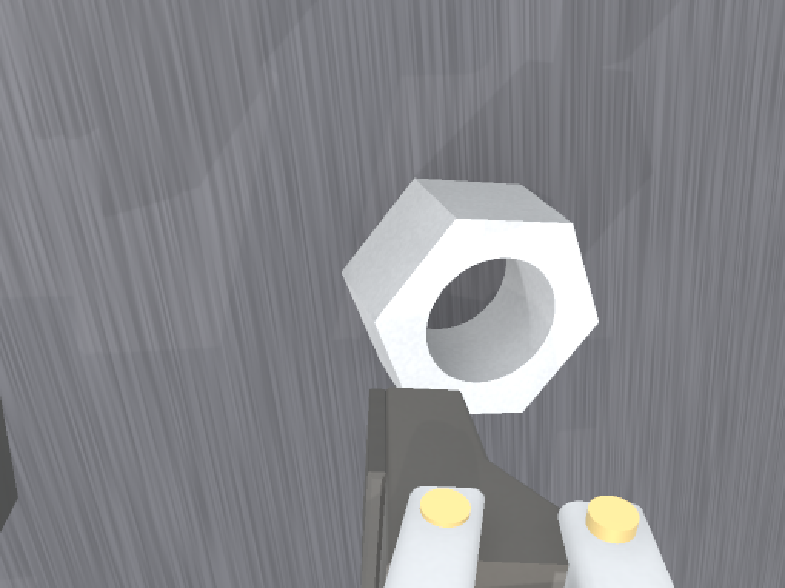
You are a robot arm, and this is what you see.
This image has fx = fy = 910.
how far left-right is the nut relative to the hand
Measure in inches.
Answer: 1.7 inches to the right
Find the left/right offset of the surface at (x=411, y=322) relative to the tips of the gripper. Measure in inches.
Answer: 1.1 inches to the right
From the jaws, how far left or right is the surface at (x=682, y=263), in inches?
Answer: 3.0 inches to the right
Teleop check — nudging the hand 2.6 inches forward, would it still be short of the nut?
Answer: no
